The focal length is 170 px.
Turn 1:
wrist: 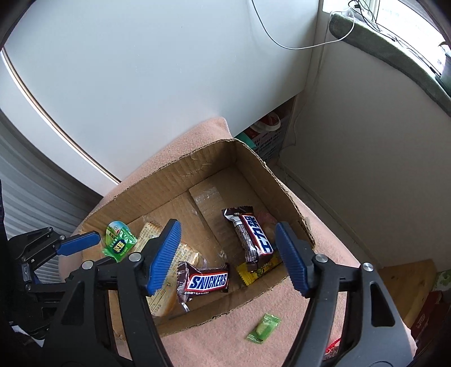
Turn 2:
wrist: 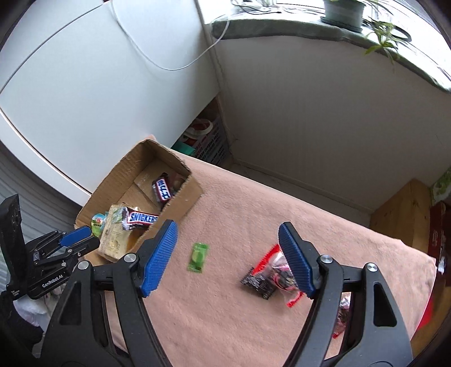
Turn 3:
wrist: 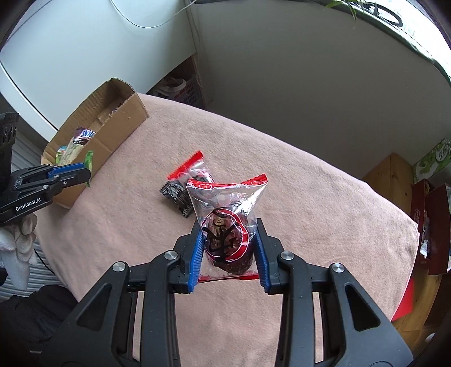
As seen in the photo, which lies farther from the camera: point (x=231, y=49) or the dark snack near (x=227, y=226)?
point (x=231, y=49)
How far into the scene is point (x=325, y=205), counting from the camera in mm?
195
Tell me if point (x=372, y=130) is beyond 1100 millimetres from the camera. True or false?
False
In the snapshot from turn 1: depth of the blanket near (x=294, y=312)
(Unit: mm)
160
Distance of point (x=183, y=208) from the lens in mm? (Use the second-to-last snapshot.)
276
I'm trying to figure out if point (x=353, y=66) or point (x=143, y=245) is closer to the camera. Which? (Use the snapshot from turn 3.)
point (x=143, y=245)
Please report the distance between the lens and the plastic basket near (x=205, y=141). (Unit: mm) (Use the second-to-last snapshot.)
791
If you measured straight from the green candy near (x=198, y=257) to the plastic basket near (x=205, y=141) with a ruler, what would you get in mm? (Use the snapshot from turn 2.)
620
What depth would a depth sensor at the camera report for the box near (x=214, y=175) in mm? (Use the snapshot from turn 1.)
251
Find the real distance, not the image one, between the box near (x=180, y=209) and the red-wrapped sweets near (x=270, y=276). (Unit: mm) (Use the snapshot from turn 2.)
166
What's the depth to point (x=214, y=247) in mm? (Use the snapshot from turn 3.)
95
